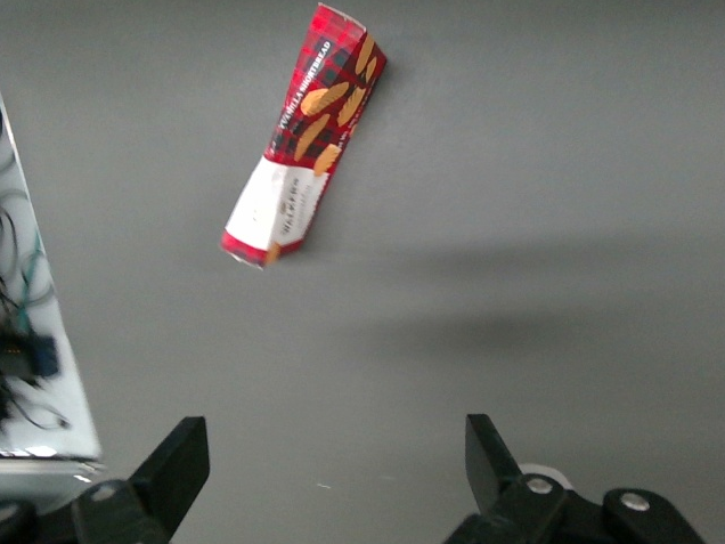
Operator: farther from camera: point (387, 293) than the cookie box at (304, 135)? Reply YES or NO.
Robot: YES
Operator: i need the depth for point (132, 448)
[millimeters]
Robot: Approx. 578 mm
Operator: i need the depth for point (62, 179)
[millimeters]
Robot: Approx. 513 mm
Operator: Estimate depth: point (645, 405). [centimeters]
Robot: Approx. 45.8 cm
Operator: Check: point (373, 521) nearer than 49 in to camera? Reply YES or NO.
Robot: YES
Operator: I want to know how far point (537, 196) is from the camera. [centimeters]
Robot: Approx. 43.5 cm
